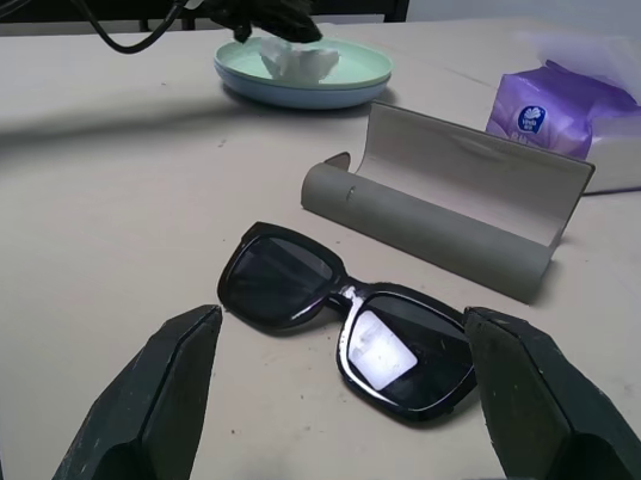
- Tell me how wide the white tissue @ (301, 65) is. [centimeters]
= 3.4
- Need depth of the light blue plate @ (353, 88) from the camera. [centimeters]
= 43.6
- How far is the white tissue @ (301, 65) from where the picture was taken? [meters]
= 0.443
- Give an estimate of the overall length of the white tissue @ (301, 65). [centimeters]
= 7.1
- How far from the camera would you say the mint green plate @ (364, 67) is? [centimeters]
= 52.8
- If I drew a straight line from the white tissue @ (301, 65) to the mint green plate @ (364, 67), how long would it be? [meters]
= 0.118
